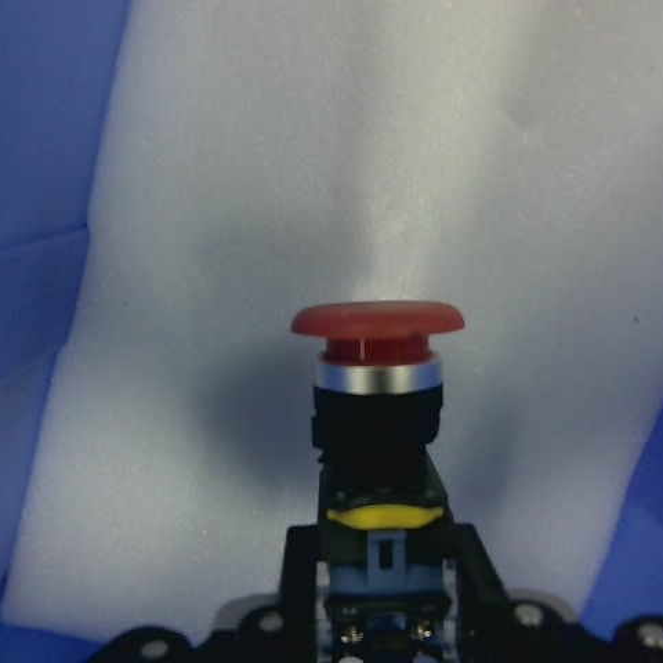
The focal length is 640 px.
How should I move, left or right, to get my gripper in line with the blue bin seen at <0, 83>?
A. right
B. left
B.
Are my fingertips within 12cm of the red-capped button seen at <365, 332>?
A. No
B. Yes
B.
